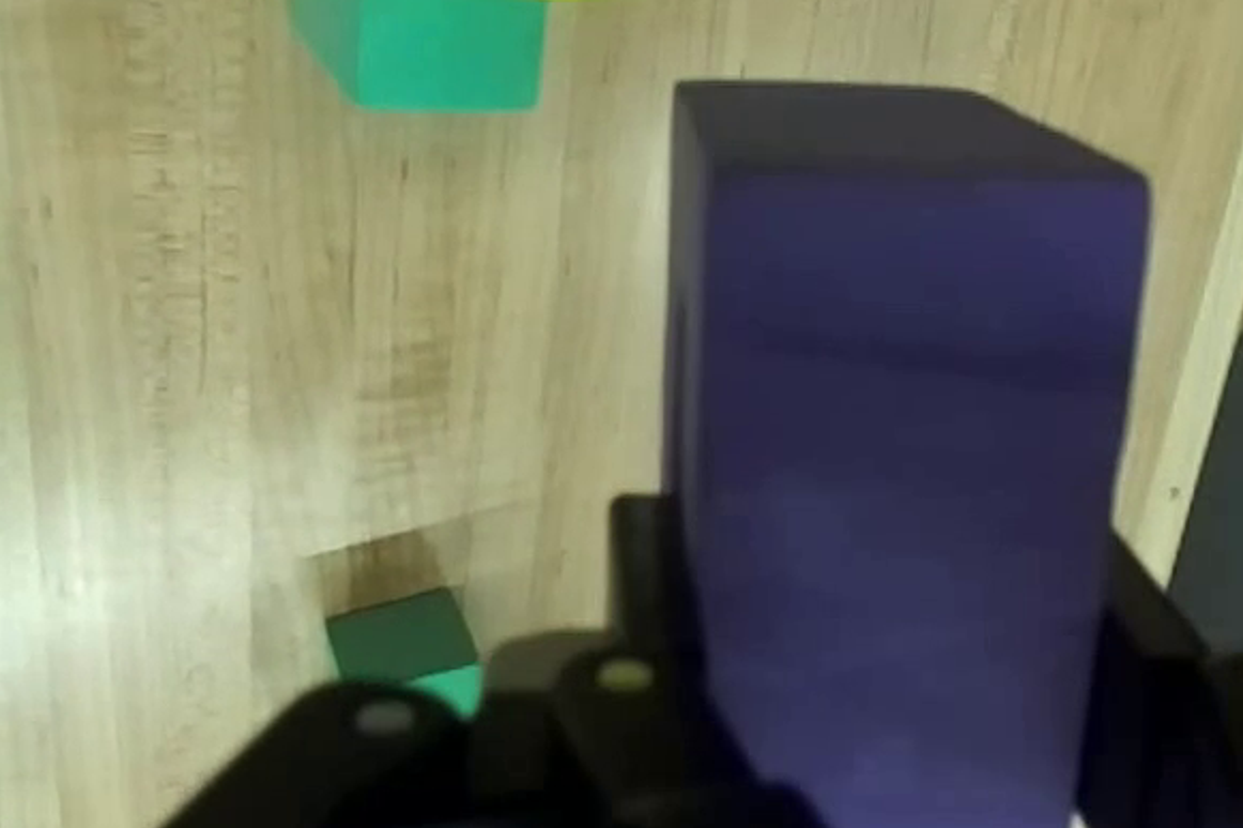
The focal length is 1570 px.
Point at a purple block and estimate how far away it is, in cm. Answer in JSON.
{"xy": [906, 234], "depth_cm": 13.7}
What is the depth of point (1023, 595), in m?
0.15
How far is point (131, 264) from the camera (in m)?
0.38
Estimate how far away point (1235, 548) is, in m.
2.00
